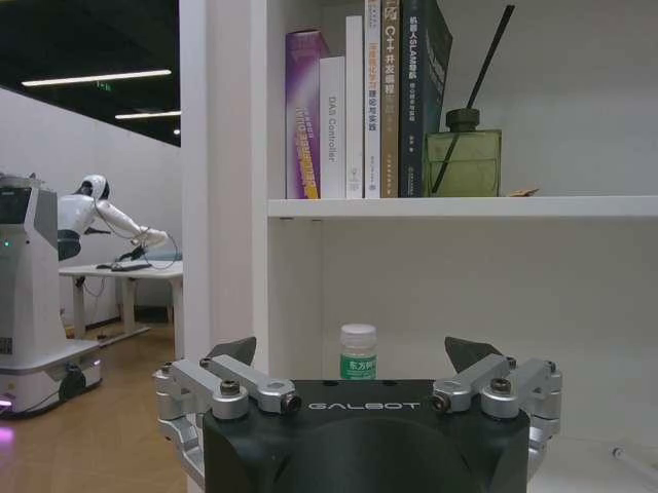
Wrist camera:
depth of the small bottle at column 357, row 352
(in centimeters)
43.4 cm
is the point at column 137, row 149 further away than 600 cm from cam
No
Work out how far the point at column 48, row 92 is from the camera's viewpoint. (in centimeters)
563.0 cm
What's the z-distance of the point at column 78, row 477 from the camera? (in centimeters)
165.4 cm
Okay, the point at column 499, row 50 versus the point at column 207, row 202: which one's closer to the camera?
The point at column 499, row 50
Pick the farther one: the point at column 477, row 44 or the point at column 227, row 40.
The point at column 227, row 40
